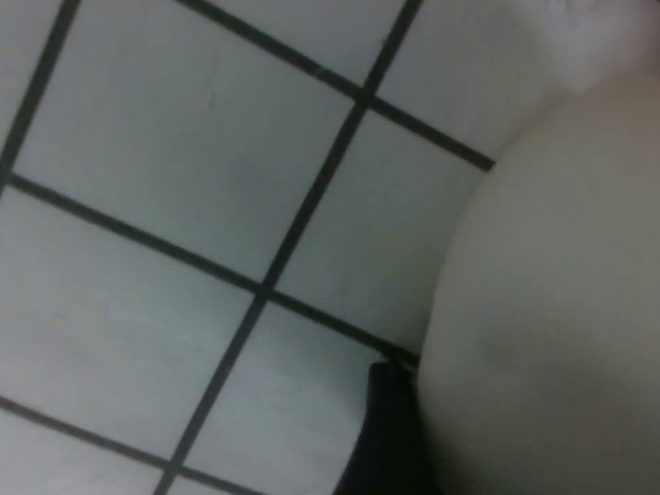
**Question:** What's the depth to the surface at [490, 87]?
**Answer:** Around 11.0 cm

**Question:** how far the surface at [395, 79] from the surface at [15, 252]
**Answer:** Around 7.1 cm

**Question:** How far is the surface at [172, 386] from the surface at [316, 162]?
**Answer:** Around 4.9 cm

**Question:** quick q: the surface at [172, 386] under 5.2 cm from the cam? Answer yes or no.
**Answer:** No

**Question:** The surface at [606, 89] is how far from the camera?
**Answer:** Around 11.0 cm

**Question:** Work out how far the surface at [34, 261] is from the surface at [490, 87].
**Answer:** Around 8.4 cm

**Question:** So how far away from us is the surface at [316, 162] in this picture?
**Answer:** Around 10.8 cm

